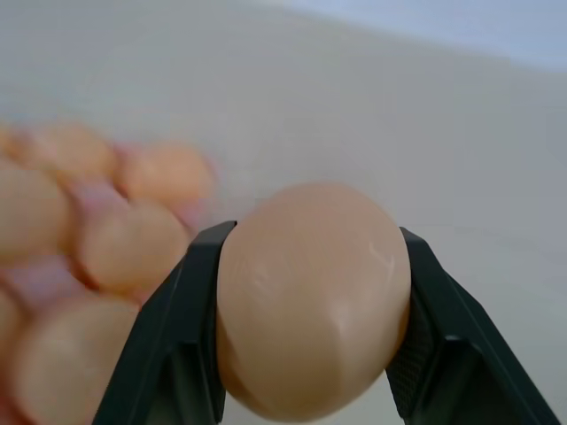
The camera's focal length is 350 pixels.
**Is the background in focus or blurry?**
The background is blurry.

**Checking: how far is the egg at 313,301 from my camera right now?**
5.8 cm.

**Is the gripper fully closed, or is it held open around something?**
The gripper is held partly open, with its jaws around an object.

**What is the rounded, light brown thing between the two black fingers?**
It looks like an egg.

